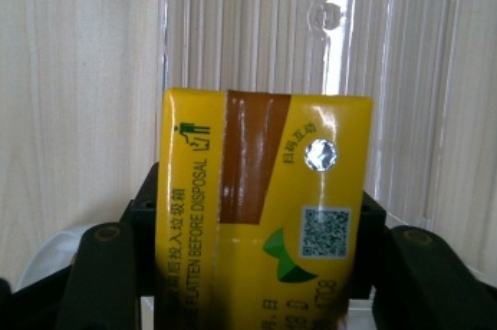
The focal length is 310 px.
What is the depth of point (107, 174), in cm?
18.1
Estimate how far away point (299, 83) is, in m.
0.174
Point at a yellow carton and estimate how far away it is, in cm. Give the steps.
Position in the image: (265, 152)
Edge pixels: (158, 208), (358, 217)
Size in pixels = sqrt((358 - 158)^2 + (217 - 208)^2) = 200 px
Real size ≈ 4.4 cm
Depth = focal length * real size / size in pixels = 310 * 4.4 / 200 = 6.8 cm
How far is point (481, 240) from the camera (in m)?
0.184
